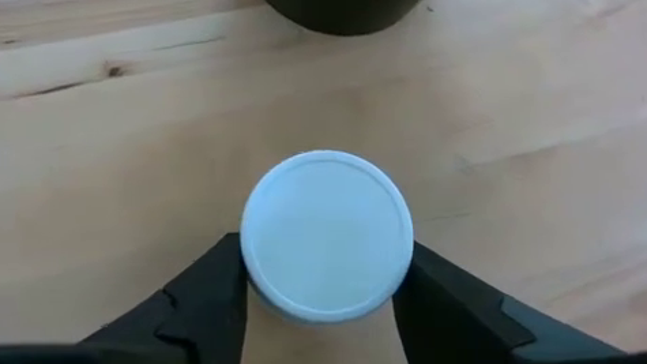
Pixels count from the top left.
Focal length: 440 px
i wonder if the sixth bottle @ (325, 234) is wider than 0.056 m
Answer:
No
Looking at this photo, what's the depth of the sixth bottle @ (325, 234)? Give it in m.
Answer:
Looks like 0.094 m.
